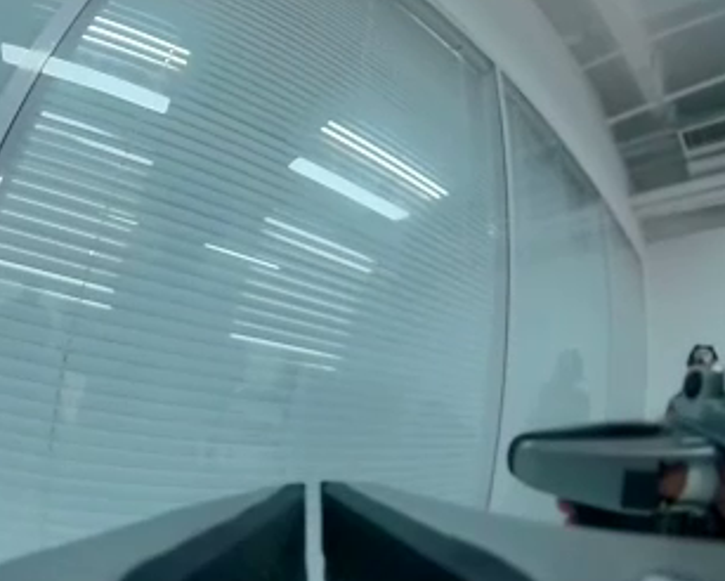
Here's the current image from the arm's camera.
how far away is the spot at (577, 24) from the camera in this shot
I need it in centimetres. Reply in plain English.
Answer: The estimated depth of the spot at (577, 24) from the camera is 225.7 centimetres.
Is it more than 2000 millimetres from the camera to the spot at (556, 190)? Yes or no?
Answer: no
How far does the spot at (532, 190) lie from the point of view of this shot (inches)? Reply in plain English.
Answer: The estimated depth of the spot at (532, 190) from the camera is 53.6 inches.
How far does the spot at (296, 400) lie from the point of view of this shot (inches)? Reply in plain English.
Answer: Looking through the camera, the spot at (296, 400) is about 21.9 inches away.
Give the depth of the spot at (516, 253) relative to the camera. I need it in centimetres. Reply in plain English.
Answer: Looking through the camera, the spot at (516, 253) is about 117.4 centimetres away.
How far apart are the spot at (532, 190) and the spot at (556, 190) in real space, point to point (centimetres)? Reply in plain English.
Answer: Straight-line distance, the spot at (532, 190) to the spot at (556, 190): 29.9 centimetres.
